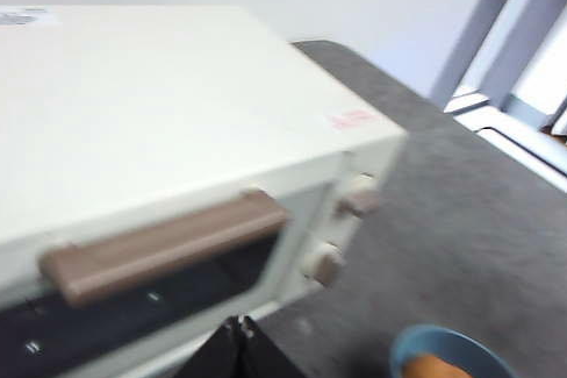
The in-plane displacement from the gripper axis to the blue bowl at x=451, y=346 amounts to 7.5 in right and 7.7 in down.
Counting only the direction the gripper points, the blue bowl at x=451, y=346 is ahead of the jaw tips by 11.9 in.
